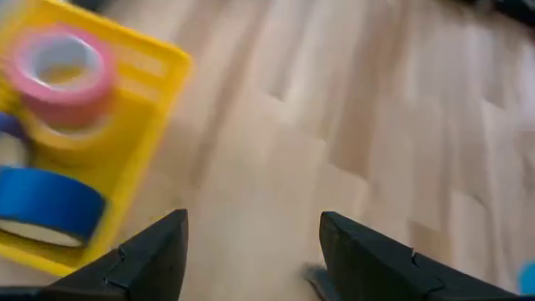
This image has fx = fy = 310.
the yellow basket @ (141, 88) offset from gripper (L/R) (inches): left by 3.0
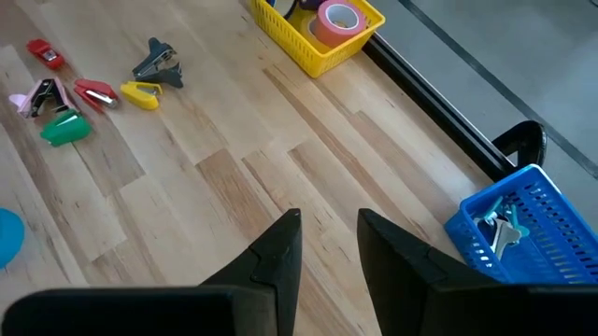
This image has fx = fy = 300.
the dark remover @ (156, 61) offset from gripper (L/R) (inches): left by 7.2
